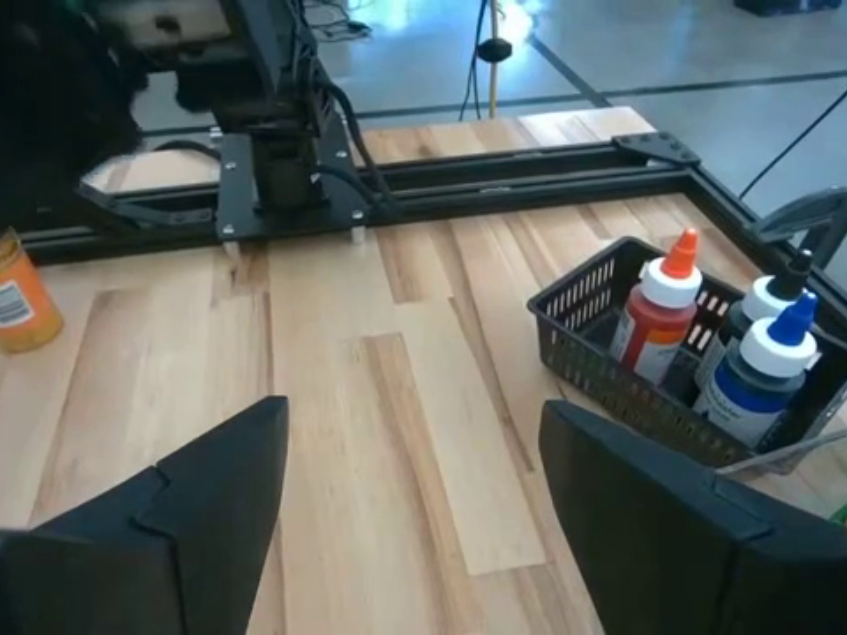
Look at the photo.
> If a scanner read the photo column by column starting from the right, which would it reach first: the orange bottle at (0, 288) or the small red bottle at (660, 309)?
the small red bottle
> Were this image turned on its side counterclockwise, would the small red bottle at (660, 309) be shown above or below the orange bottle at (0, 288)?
above
